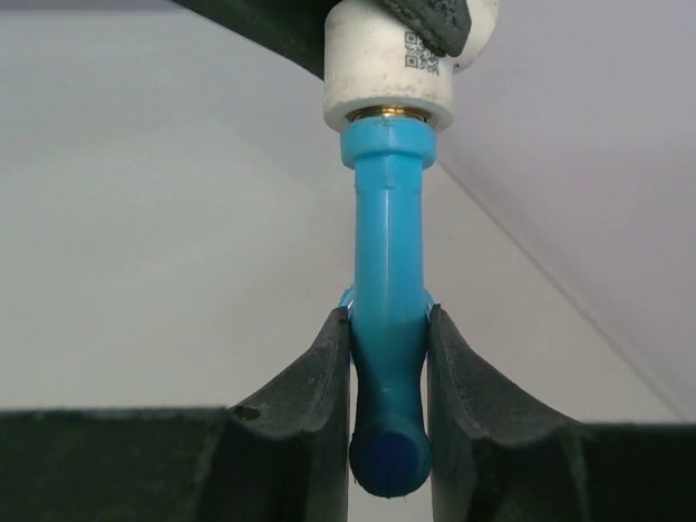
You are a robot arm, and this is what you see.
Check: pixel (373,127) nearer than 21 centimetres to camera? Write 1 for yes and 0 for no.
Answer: 1
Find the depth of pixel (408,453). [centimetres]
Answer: 11.4 centimetres
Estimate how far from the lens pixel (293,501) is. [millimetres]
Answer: 58 millimetres
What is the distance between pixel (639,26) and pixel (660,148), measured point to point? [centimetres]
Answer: 14.0 centimetres
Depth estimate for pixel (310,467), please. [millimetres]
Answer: 63 millimetres
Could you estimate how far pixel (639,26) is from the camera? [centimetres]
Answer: 50.2 centimetres
